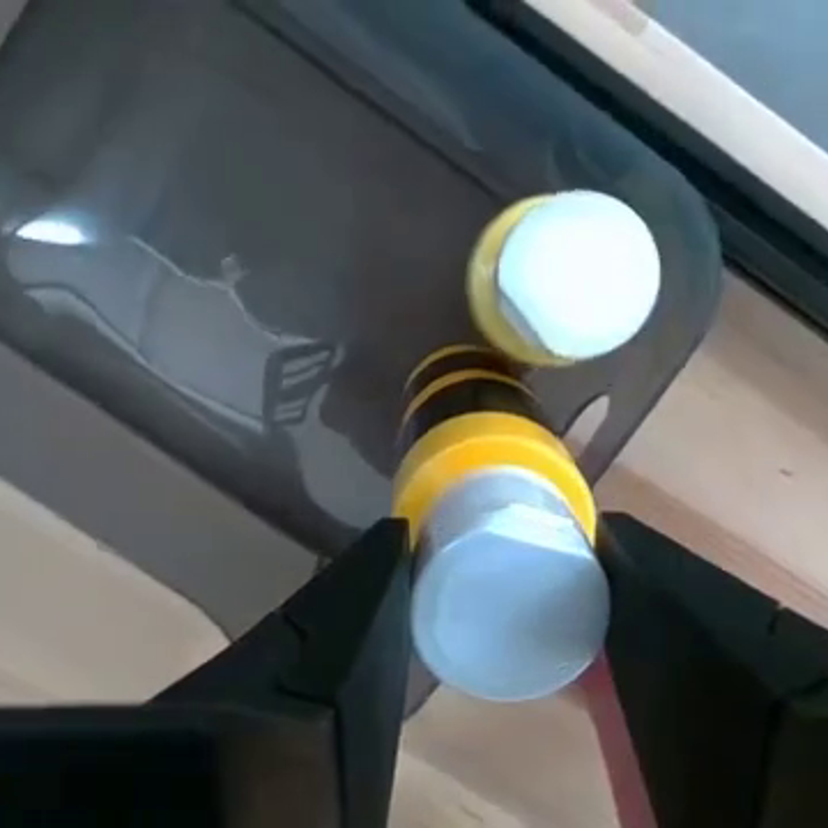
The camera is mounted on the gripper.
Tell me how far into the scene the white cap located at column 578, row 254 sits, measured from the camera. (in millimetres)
123 mm.

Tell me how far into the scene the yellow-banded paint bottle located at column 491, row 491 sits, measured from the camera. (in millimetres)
108 mm.

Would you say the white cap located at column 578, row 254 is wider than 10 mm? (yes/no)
Yes.

